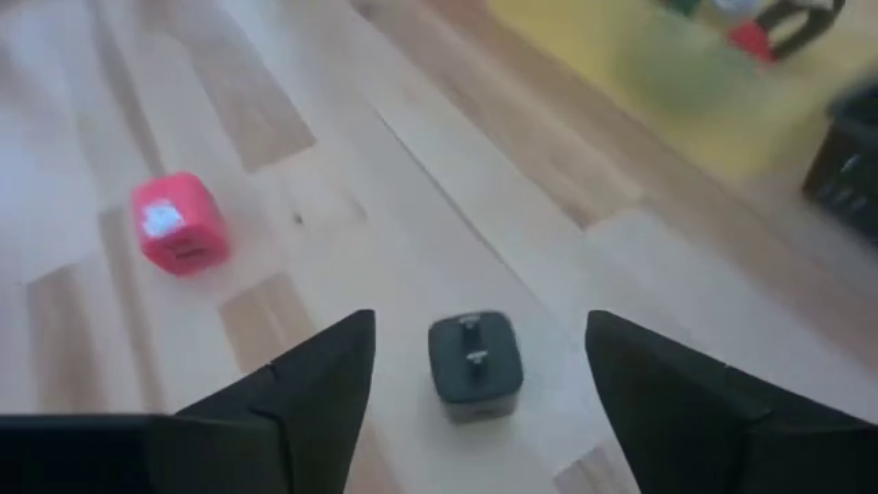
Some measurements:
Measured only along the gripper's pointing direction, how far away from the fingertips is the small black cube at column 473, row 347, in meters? 0.041
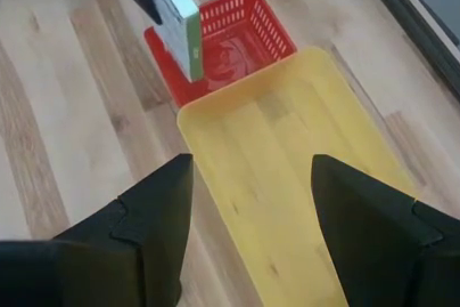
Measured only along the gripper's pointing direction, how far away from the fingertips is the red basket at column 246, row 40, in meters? 0.401
